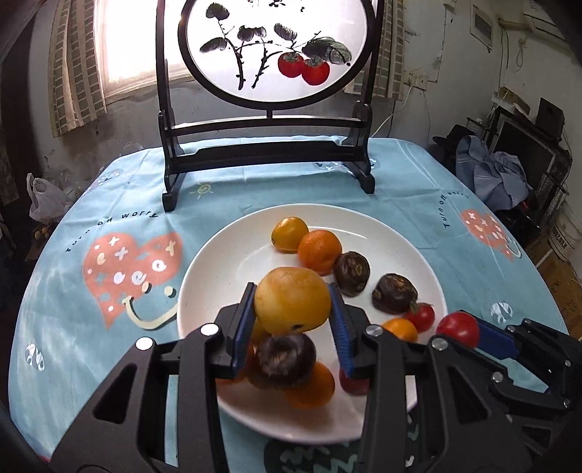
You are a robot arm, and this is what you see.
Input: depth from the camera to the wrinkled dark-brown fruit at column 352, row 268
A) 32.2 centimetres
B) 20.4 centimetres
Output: B)
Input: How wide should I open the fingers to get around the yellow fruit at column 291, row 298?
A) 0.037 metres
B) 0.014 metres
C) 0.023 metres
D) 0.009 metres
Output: A)
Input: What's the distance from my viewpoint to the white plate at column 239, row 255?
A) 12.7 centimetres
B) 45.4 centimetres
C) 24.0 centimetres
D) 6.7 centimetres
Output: C)
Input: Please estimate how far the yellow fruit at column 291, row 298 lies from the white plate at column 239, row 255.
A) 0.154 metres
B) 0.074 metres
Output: A)
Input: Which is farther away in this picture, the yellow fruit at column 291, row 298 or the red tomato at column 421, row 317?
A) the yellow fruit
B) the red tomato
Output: B)
